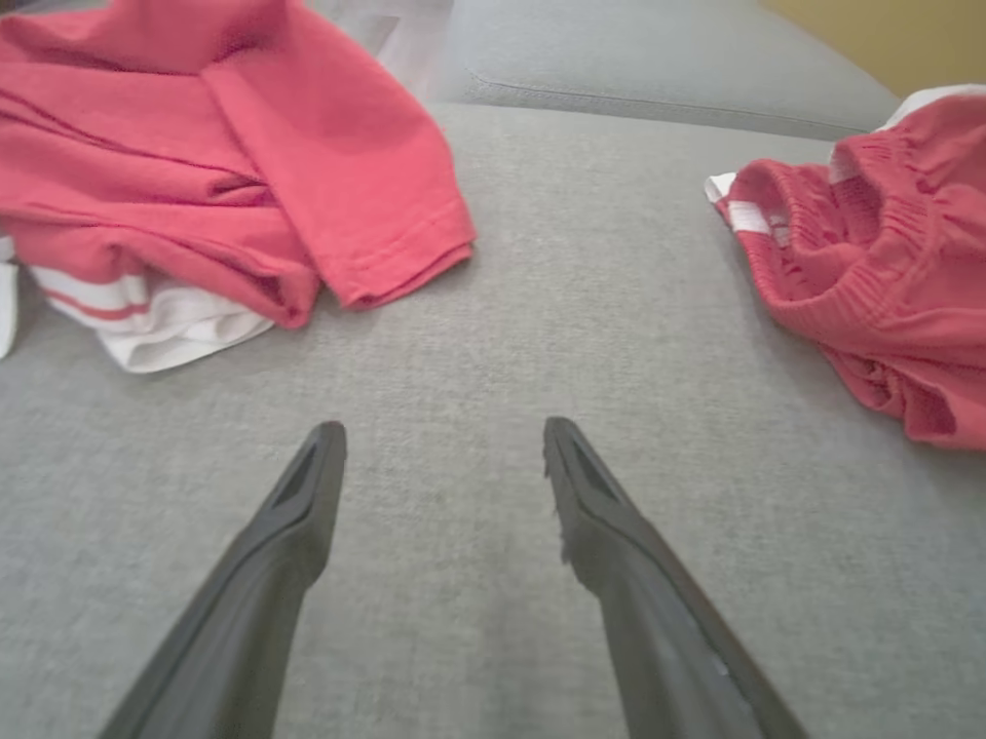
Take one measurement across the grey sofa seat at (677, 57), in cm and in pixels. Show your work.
Physical size ≈ 51.9 cm
Opposite edges: (449, 34), (872, 78)
Apparent size = sqrt((872 - 449)^2 + (78 - 34)^2) = 425 px
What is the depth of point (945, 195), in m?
0.17
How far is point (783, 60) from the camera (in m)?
0.56
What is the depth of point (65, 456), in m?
0.15
